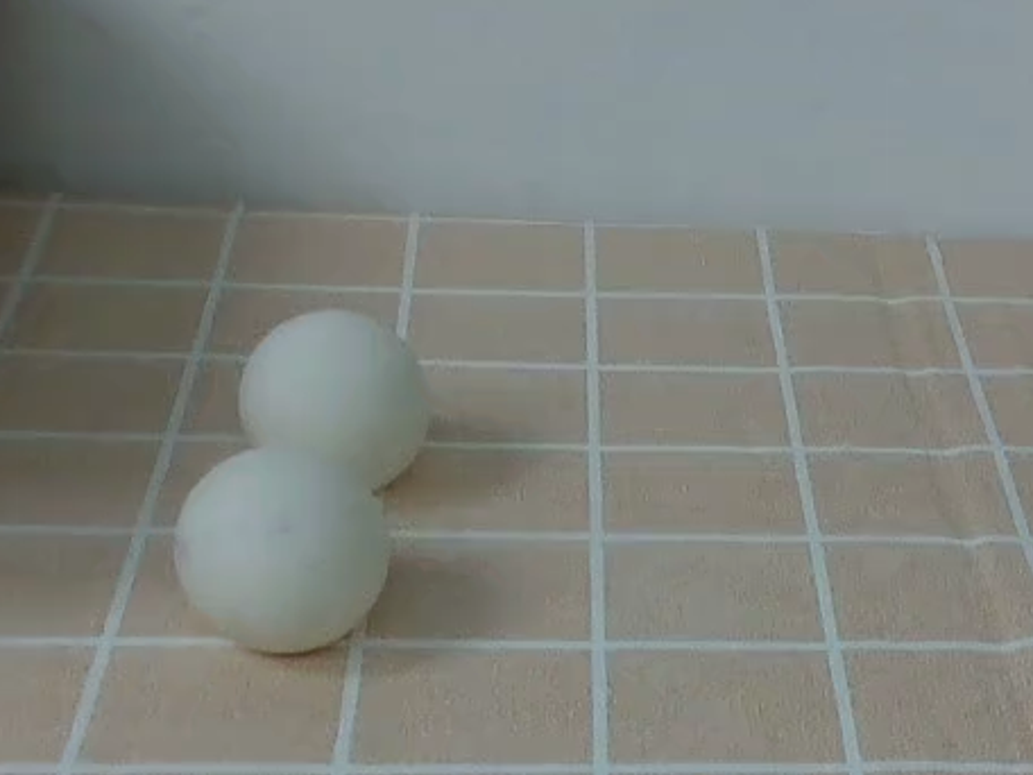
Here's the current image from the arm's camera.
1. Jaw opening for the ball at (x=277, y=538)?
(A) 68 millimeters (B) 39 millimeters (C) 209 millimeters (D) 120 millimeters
B
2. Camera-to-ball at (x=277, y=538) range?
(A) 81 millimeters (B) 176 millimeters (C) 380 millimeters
C
